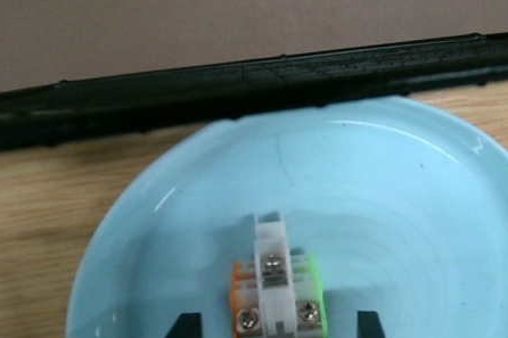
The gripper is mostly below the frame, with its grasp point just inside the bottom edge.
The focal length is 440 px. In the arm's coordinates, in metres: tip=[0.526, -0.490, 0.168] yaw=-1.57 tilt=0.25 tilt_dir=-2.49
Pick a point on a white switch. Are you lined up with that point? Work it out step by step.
White switch: pixel (278, 312)
Where the gripper would land: (280, 334)
Error right in the picture ≈ -0.002 m
Error up in the picture ≈ 0.023 m
Picture right, in the arm's axes = (cos(yaw), sin(yaw)) = (cos(-1.57), sin(-1.57)) = (0.001, -1.000)
Picture up, in the arm's axes = (-sin(yaw), cos(yaw)) = (1.000, 0.001)
Move = error right · picture right + error up · picture up = -0.002 · (0.001, -1.000) + 0.023 · (1.000, 0.001) = (0.023, 0.002) m
Target = tip + move = (0.526, -0.490) + (0.023, 0.002) = (0.549, -0.488) m
Length of the move = √(0.023² + 0.002²) = 0.023 m
Lined up (within 0.02 m)? 0.023 ≥ 0.02, so no
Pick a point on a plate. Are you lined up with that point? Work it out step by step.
Plate: pixel (442, 219)
Where the gripper would land: (280, 334)
Error right in the picture ≈ 0.069 m
Error up in the picture ≈ 0.034 m
Picture right, in the arm's axes = (cos(yaw), sin(yaw)) = (cos(-1.57), sin(-1.57)) = (0.001, -1.000)
Picture up, in the arm's axes = (-sin(yaw), cos(yaw)) = (1.000, 0.001)
Move = error right · picture right + error up · picture up = 0.069 · (0.001, -1.000) + 0.034 · (1.000, 0.001) = (0.034, -0.069) m
Target = tip + move = (0.526, -0.490) + (0.034, -0.069) = (0.560, -0.559) m
Length of the move = √(0.034² + (-0.069)²) = 0.077 m
Lined up (within 0.02 m)? 0.077 ≥ 0.02, so no
